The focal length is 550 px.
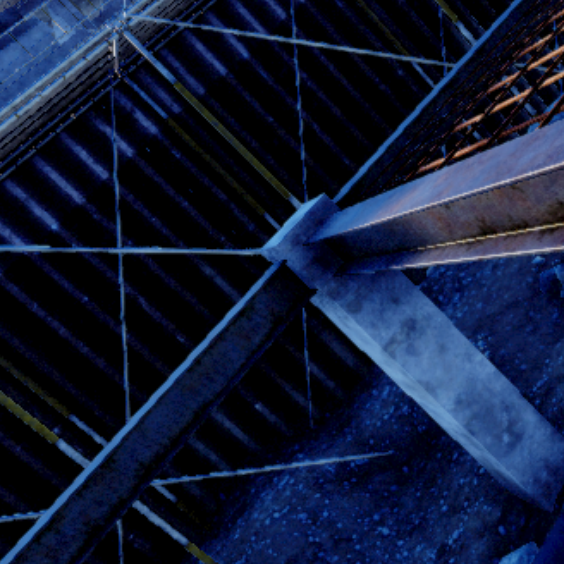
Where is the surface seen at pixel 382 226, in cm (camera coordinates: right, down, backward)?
(65, -36, -343)

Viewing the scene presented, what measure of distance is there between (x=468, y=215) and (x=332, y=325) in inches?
268

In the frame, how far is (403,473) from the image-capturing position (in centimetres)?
729

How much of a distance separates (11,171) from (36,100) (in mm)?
1674

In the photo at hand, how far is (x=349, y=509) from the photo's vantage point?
714 cm

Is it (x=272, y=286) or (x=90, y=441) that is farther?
(x=90, y=441)

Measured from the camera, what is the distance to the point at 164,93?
857 cm

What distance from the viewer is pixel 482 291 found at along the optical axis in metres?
8.24

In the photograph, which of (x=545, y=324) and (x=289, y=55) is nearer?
(x=545, y=324)

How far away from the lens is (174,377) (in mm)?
4399

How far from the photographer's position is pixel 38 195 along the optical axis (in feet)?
26.9

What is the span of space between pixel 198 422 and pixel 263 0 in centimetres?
746

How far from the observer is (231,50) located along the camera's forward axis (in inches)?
351

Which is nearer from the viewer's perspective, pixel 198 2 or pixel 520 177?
pixel 520 177

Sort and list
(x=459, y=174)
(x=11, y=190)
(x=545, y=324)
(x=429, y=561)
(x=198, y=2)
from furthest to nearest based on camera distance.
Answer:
(x=198, y=2)
(x=11, y=190)
(x=545, y=324)
(x=429, y=561)
(x=459, y=174)

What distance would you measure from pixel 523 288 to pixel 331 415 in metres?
3.65

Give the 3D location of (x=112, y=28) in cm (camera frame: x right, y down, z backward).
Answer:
(-205, -314, -681)

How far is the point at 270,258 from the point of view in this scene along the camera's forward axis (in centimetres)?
489

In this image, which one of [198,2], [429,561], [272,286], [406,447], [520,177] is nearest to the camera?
[520,177]

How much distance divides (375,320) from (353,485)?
3738 millimetres

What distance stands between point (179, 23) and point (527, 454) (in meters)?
6.36

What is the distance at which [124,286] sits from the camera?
837cm

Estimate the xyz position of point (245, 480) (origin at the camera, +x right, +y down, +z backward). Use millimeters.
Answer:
(-507, 2964, -8596)
